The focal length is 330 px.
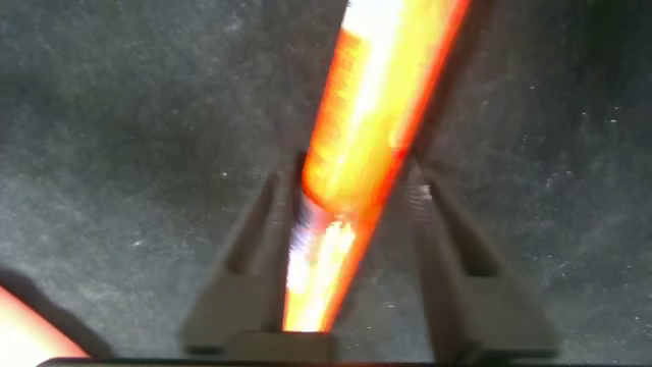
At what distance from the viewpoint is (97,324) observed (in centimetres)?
19.1

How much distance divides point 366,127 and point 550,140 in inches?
2.51

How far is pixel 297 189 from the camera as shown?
114 millimetres

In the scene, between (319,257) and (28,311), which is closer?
(319,257)

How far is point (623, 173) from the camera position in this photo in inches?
4.35

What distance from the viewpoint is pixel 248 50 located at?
0.102 metres

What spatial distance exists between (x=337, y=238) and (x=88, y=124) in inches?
3.97

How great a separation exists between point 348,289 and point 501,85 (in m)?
0.104

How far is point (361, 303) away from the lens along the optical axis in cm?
15.8

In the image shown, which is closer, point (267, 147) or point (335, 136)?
point (335, 136)

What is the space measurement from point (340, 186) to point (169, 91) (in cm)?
6.6

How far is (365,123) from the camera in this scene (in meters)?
0.092

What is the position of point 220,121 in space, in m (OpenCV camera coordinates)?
(-0.036, -0.023, 0.116)

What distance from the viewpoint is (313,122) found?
0.113m

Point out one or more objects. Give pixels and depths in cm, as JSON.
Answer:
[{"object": "sausage stick", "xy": [376, 133], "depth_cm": 9.3}]

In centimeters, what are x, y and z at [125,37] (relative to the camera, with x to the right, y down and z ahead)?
(-6.2, -4.7, 10.3)

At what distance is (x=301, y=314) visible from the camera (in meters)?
0.137

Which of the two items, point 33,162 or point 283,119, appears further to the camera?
point 33,162
